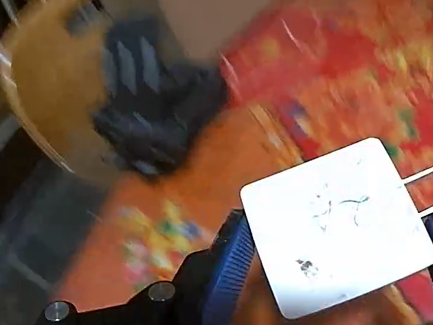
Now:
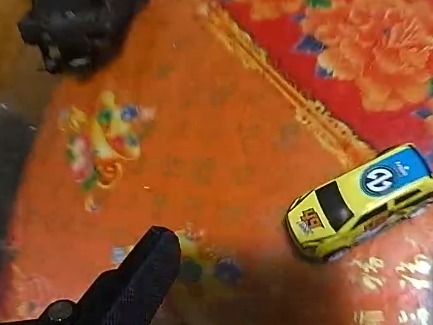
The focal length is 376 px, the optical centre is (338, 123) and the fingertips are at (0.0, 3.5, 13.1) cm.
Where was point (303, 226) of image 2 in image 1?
out of view
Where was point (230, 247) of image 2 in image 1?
out of view
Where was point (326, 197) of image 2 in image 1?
out of view
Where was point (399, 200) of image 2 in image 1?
out of view
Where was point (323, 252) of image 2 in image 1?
out of view
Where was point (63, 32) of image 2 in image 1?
[131, 136]
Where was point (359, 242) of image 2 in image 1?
out of view
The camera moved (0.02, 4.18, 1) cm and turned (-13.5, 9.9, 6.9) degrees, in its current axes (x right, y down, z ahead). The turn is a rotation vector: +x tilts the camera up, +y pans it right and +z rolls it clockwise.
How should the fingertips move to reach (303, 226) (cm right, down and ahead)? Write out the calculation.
Match in image 1: out of view, so can't triangulate
Depth ≈ 15.6 cm
Right of the camera = (x - centre x) × depth / focal length = (303 - 338) × 15.6 / 376 = -1.5 cm
Down from the camera = (y - centre y) × depth / focal length = (226 - 123) × 15.6 / 376 = 4.3 cm
Offset = (right, down, depth) - fingertips = (-1.5, 4.3, 15.6) - (0.0, 3.5, 13.1) = (-1.5, 0.8, 2.5) cm
Would the fingertips close on that exact spot? no
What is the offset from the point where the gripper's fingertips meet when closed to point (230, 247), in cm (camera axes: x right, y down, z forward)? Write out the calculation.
Match in image 1: out of view, so can't triangulate
Depth ≈ 17.9 cm
Right of the camera ≈ -5.5 cm
Down from the camera ≈ 6.4 cm
Offset = (right, down, depth) - fingertips = (-5.5, 6.4, 17.9) - (0.0, 3.5, 13.1) = (-5.5, 2.9, 4.8) cm
Would the fingertips close on that exact spot? no
